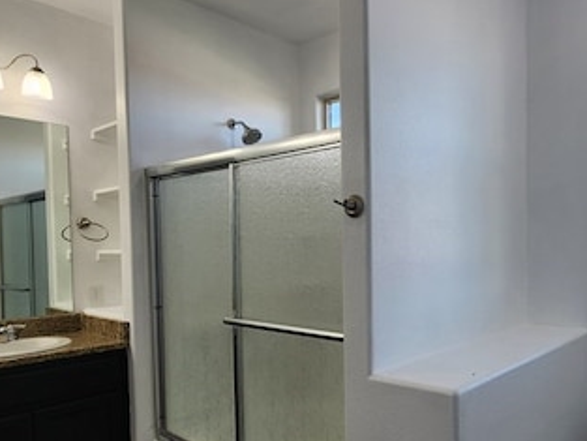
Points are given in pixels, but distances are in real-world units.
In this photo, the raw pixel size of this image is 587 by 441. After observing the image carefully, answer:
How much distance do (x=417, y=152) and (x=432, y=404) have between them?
2.60ft

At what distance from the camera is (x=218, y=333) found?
8.00 ft

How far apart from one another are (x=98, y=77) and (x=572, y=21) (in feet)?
8.72

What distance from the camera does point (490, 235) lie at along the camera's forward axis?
1.89 m

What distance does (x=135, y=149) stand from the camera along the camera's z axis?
9.11 feet

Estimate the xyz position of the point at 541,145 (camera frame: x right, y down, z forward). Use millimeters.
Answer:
(1136, -346, 2072)

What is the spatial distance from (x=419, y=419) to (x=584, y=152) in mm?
1406

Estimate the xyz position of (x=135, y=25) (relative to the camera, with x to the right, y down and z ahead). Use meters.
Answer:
(-0.74, -0.96, 2.79)

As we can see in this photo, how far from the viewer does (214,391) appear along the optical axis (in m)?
2.44

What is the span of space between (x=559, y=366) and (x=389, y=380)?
771 mm

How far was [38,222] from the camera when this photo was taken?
3068 mm

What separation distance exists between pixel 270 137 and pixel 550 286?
2017mm

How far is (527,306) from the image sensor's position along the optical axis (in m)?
2.06

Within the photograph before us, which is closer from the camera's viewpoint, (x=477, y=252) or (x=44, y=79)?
(x=477, y=252)

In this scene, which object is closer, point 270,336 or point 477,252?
point 477,252

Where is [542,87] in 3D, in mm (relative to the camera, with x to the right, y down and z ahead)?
(1139, -608, 2079)

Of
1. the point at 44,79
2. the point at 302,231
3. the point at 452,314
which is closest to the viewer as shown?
the point at 452,314

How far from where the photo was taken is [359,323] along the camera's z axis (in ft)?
4.76

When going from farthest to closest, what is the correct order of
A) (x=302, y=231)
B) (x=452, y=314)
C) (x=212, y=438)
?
(x=212, y=438), (x=302, y=231), (x=452, y=314)

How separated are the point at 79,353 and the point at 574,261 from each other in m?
2.37

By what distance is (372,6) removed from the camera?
1.46 metres

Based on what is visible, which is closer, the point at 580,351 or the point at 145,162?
the point at 580,351

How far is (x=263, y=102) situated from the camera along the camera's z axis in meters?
3.26
